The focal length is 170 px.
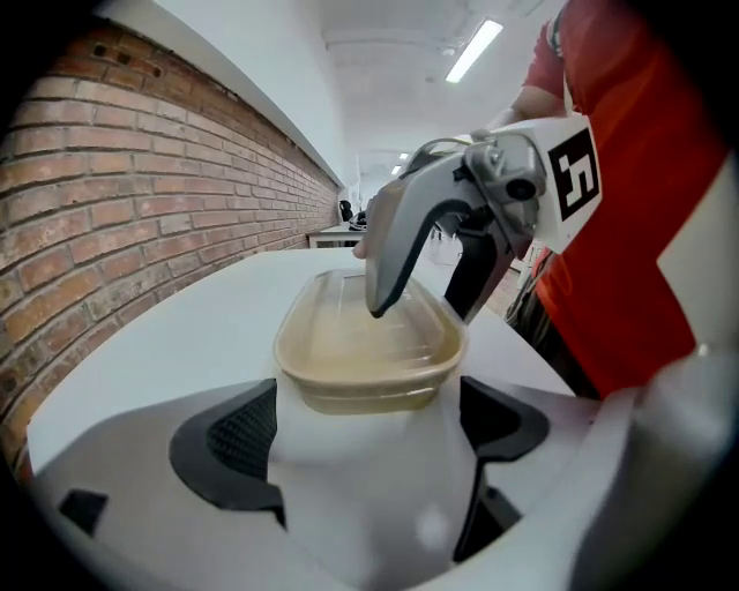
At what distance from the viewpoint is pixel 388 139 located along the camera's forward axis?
2.458 m

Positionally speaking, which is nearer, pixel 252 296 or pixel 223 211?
pixel 252 296

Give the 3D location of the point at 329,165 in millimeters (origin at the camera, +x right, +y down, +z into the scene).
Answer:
(-430, -1366, 1564)

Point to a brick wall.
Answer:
[140,196]

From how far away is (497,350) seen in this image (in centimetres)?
14.5

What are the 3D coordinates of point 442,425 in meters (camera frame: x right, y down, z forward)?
(0.046, 0.082, 0.091)

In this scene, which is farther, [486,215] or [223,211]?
[223,211]

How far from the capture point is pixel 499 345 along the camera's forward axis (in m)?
0.150

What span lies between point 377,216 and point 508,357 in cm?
17.3

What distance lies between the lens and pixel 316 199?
170.5cm

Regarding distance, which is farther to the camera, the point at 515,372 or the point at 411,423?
the point at 515,372

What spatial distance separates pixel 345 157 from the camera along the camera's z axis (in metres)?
2.522

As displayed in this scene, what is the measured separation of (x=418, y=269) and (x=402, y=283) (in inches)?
11.32

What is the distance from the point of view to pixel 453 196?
10.7 cm

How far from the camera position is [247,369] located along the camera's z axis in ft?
0.421

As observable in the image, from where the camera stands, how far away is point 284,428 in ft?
0.291

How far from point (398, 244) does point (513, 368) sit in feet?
0.480

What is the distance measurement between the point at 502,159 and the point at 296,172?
1511 millimetres
